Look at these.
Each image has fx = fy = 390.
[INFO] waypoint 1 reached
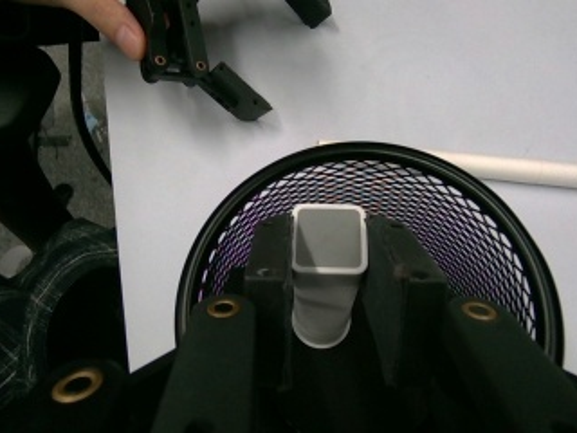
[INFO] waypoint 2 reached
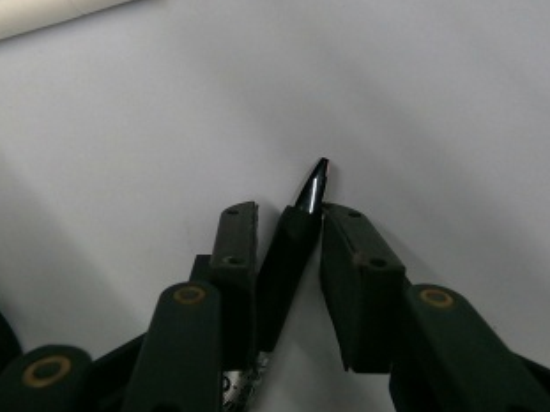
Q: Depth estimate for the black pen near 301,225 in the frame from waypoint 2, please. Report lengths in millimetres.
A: The black pen near 301,225 in the frame from waypoint 2 lies at roughly 101 mm from the camera.
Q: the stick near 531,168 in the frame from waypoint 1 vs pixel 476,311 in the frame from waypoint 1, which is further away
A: Between the stick near 531,168 in the frame from waypoint 1 and pixel 476,311 in the frame from waypoint 1, the one lying at greater depth is the stick near 531,168 in the frame from waypoint 1.
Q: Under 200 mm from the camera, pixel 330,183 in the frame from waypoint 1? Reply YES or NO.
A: YES
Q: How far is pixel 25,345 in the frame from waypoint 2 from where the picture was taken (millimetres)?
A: Pixel 25,345 in the frame from waypoint 2 sits 111 mm from the camera.
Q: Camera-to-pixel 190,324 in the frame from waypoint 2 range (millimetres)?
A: In camera coordinates, pixel 190,324 in the frame from waypoint 2 has a depth of 60 mm.
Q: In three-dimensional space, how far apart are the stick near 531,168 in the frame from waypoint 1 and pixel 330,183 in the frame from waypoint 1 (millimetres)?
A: A string stretched from the stick near 531,168 in the frame from waypoint 1 to pixel 330,183 in the frame from waypoint 1 would measure 148 mm.
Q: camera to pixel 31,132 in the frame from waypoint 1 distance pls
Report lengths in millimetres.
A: From the lens, pixel 31,132 in the frame from waypoint 1 is about 274 mm away.
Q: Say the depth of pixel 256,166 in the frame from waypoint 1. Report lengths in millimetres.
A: Pixel 256,166 in the frame from waypoint 1 has a depth from the camera of 235 mm.
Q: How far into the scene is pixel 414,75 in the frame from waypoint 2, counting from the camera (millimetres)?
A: The z-distance from the camera to pixel 414,75 in the frame from waypoint 2 is 118 mm.
